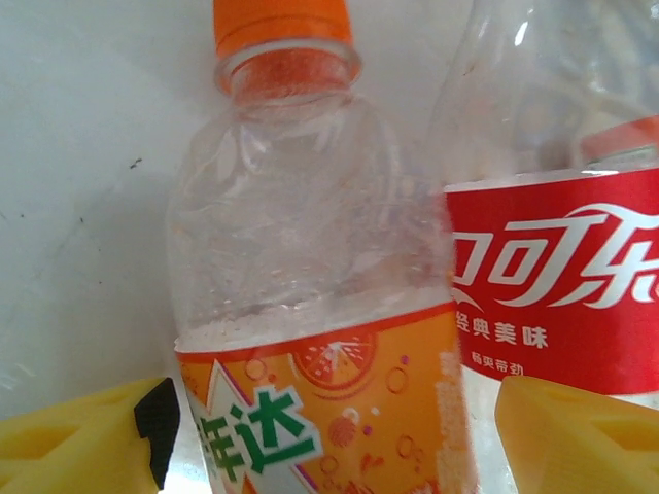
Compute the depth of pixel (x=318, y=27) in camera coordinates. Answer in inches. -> It's 3.0 in away.
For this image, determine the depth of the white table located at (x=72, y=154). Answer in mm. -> Close to 90 mm.
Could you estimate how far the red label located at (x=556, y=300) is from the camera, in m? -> Somewhere near 0.082 m.
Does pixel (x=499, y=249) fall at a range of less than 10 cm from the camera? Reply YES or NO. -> YES
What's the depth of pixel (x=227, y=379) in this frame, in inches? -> Roughly 2.5 in from the viewpoint.
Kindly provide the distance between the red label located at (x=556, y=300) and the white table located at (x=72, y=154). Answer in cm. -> They're about 10.9 cm apart.
